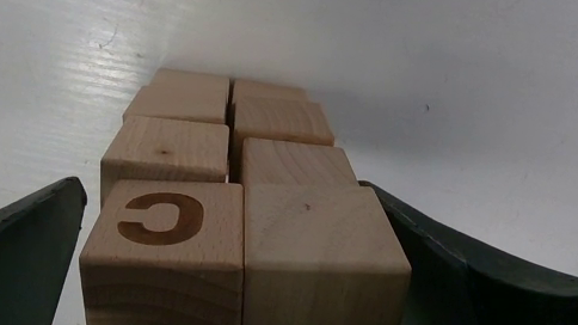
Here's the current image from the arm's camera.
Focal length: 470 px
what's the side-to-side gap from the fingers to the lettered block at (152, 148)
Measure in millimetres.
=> Left 14 mm.
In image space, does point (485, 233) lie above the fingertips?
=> No.
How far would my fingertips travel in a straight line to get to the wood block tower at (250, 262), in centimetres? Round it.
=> 7 cm.
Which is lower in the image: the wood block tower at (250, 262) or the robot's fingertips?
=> The wood block tower at (250, 262).
